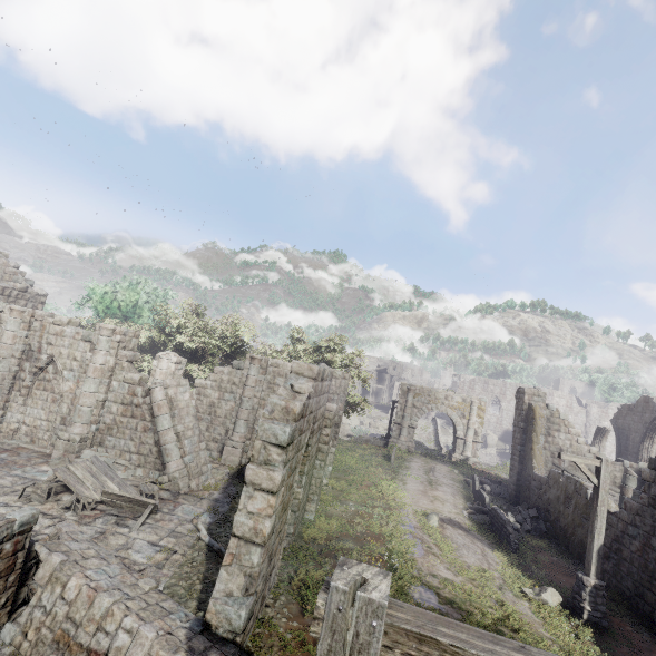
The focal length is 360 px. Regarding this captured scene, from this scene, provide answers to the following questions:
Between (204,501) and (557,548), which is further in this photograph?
(557,548)

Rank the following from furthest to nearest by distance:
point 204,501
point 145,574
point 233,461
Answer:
point 233,461 > point 204,501 > point 145,574

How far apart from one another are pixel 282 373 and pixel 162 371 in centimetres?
692

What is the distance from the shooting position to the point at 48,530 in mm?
9895

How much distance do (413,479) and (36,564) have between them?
19.3 m

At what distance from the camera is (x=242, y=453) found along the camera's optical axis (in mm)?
19361

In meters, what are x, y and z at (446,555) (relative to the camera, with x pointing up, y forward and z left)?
(-8.25, 12.71, -4.27)

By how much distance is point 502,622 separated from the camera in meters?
9.29

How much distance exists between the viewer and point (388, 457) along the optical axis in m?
28.2

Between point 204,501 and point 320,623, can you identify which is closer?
point 320,623

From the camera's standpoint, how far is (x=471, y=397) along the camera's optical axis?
31965 mm

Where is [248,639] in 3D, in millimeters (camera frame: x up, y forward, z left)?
(-6441, 7241, 1621)

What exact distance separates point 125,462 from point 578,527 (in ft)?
64.7

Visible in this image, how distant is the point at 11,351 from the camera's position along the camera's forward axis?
1641cm

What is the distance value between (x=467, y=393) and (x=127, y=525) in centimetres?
5930

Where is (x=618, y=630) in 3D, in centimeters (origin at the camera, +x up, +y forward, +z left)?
(-899, 1034, -859)

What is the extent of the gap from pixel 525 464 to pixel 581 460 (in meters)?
12.2

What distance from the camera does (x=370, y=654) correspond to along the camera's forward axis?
1.60m

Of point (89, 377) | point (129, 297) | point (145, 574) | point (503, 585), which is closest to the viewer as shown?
point (145, 574)

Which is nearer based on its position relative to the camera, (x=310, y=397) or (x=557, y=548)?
(x=310, y=397)

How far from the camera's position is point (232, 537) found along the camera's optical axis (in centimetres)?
718

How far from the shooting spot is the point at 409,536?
1375 centimetres

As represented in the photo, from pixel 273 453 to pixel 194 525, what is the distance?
6.53 metres
